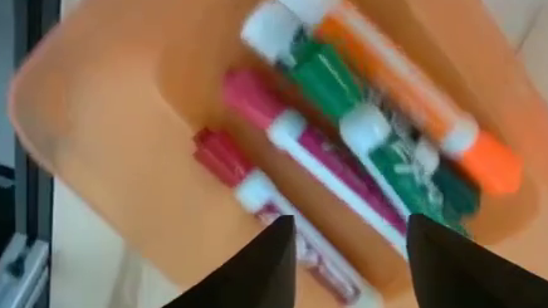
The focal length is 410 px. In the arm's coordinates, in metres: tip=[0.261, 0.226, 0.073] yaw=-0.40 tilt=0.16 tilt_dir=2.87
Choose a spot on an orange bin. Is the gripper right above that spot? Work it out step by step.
Orange bin: pixel (110, 82)
Spot straight below the gripper: (368, 177)
Offset right in the image ≈ -0.116 m
Offset up in the image ≈ 0.027 m
Image right, in the arm's axes = (cos(yaw), sin(yaw)) = (cos(-0.40), sin(-0.40)) = (0.921, -0.389)
Image up, in the arm's axes = (-sin(yaw), cos(yaw)) = (0.389, 0.921)
Move = offset right × image right + offset up × image up = -0.116 × (0.921, -0.389) + 0.027 × (0.389, 0.921) = (-0.096, 0.070) m
New position = tip + move = (0.261, 0.226) + (-0.096, 0.070) = (0.165, 0.296) m
Distance to move = √((-0.096)² + 0.070²) = 0.119 m
Lined up (within 0.02 m)? 0.119 ≥ 0.02, so no
